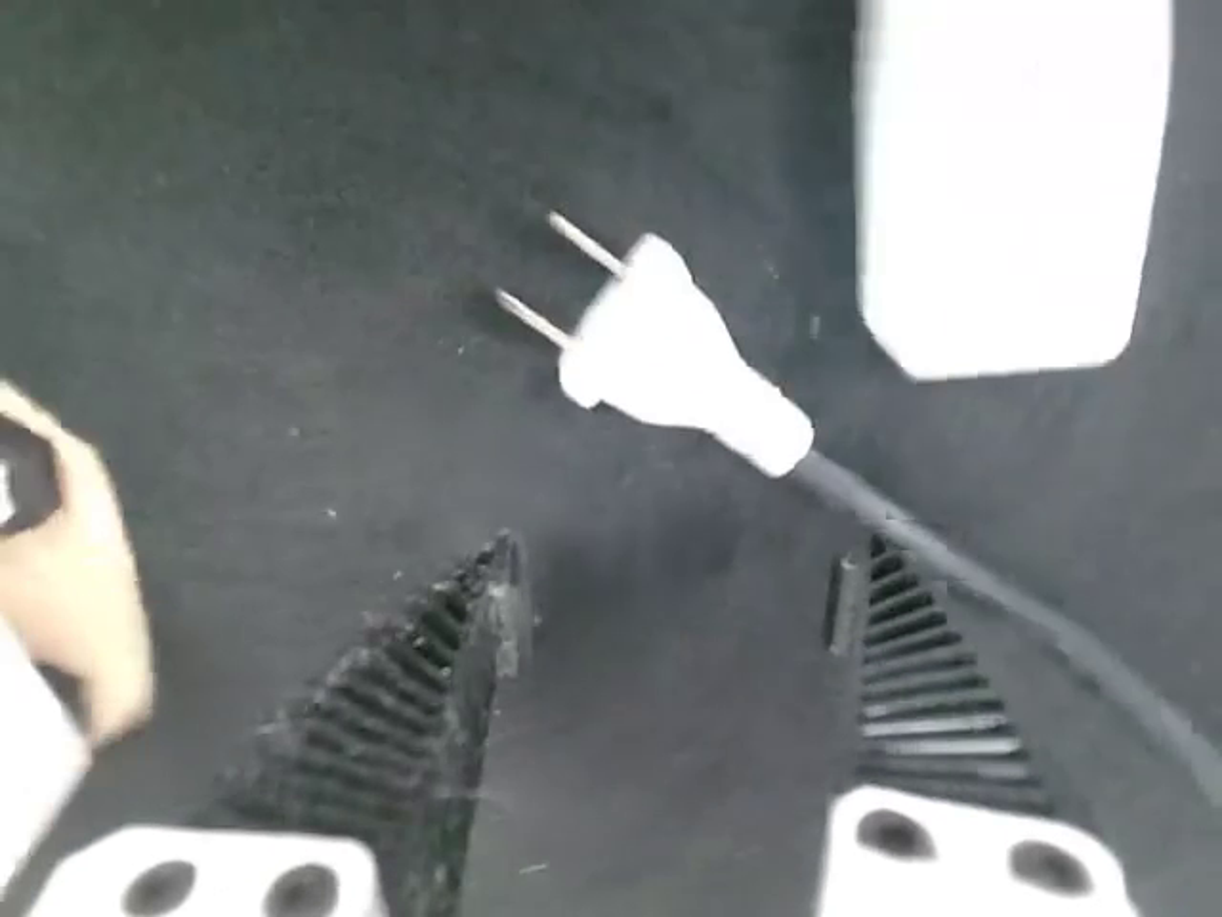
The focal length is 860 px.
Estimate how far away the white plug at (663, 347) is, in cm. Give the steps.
Real span ≈ 2.5 cm
Endpoints: (587, 408), (716, 306)
Span in the image = sqrt((716 - 587)^2 + (408 - 306)^2) = 164 px
Distance from the camera = focal length * real span / span in the image = 860 * 2.5 / 164 = 13.1 cm
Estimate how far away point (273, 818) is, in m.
0.081
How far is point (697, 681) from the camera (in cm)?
16.3
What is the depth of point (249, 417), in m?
0.136
